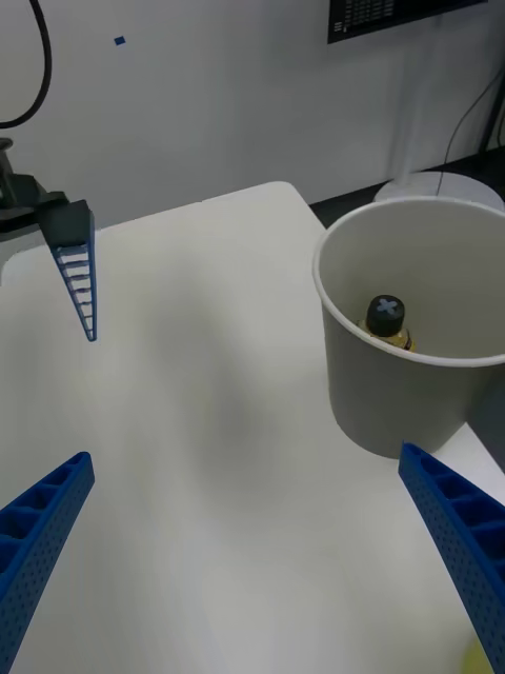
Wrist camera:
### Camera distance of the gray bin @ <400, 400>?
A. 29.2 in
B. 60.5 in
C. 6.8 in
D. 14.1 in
D

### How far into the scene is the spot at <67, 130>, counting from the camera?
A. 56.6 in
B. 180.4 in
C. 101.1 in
A

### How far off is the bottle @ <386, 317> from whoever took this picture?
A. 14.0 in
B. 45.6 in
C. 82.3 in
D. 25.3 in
A

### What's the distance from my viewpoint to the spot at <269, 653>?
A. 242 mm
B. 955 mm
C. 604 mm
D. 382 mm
D

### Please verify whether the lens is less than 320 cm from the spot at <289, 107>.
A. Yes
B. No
A

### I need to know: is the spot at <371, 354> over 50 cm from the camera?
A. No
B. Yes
A

